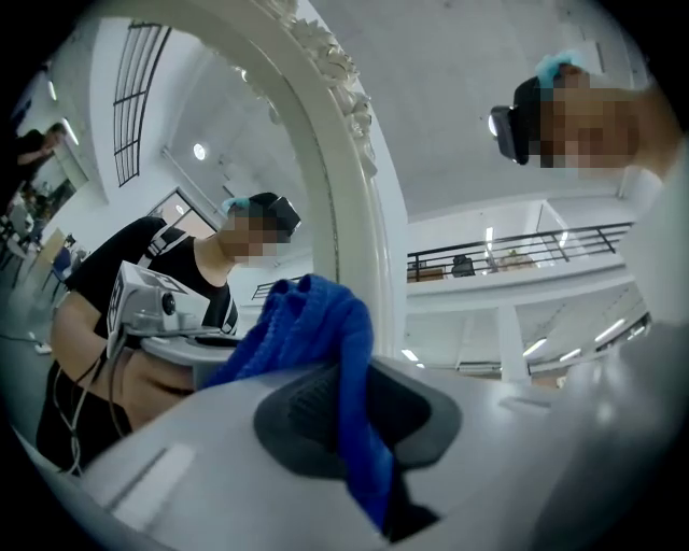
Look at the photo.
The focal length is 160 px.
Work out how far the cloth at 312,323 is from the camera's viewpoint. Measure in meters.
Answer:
~0.098 meters
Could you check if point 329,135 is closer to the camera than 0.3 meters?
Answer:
yes
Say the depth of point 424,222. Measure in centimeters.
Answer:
~388.9 centimeters
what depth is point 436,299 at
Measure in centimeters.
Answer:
~223.4 centimeters
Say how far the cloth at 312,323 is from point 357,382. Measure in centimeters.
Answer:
~4.6 centimeters
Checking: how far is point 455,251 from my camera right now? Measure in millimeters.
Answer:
~2846 millimeters
